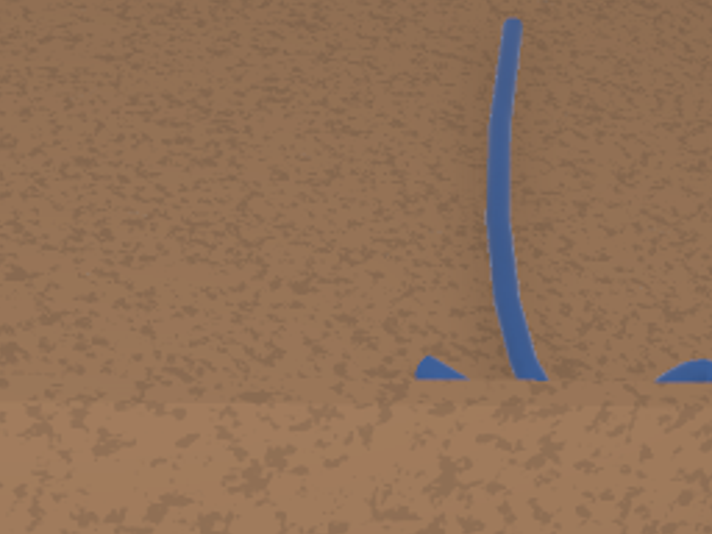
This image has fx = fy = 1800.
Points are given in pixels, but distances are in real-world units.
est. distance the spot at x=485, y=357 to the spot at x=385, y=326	2 centimetres
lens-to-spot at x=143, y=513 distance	25 centimetres
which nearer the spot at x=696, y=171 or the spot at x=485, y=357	the spot at x=485, y=357
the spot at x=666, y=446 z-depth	26 centimetres
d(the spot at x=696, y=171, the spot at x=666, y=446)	21 centimetres
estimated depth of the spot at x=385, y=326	38 centimetres
